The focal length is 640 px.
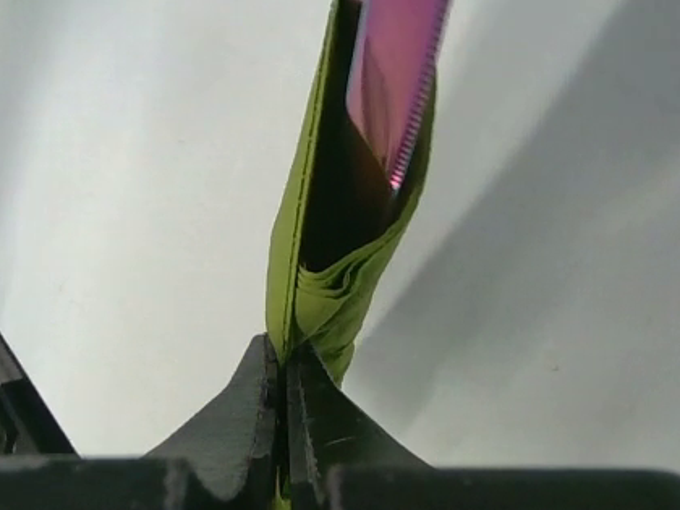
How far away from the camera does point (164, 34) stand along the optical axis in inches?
12.84

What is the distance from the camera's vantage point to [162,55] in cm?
32.9

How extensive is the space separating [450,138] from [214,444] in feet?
0.58

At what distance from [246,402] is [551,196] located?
0.15 m

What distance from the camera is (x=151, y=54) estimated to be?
13.15 inches

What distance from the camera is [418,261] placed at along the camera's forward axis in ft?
0.82

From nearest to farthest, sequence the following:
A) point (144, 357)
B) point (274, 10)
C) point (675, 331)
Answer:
point (675, 331)
point (274, 10)
point (144, 357)

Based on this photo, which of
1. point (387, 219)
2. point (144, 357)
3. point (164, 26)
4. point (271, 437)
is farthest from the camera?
point (144, 357)

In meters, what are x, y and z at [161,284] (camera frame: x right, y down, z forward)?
(-0.101, 0.016, 0.350)

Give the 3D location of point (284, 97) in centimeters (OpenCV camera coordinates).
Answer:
(-2.5, -7.0, 28.2)

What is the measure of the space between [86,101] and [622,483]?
396mm

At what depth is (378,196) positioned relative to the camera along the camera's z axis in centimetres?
11.6

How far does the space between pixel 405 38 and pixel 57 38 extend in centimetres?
37.3

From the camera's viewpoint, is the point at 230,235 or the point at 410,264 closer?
the point at 410,264

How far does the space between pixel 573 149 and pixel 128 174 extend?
9.66 inches

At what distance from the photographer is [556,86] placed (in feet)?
0.70

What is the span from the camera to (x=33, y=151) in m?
0.42

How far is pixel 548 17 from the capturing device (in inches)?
8.39

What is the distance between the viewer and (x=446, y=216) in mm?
241

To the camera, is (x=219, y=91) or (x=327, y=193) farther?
(x=219, y=91)

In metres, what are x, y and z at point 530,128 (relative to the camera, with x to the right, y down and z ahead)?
(0.064, -0.042, 0.220)

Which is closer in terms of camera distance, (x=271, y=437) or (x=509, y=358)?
(x=271, y=437)

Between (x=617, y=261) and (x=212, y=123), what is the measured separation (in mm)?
195
